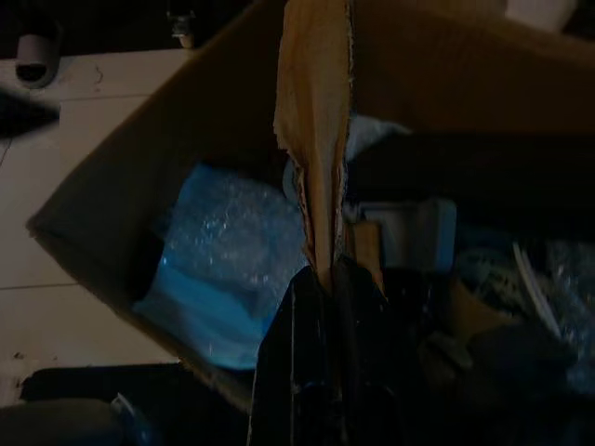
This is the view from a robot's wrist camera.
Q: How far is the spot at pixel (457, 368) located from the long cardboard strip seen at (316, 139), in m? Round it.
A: 0.17
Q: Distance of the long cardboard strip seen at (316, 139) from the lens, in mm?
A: 98
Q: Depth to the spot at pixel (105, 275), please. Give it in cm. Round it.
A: 26
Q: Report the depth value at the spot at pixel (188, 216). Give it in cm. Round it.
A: 30
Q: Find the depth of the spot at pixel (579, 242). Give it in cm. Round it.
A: 23
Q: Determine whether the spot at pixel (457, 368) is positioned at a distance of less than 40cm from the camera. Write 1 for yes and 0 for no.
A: 1
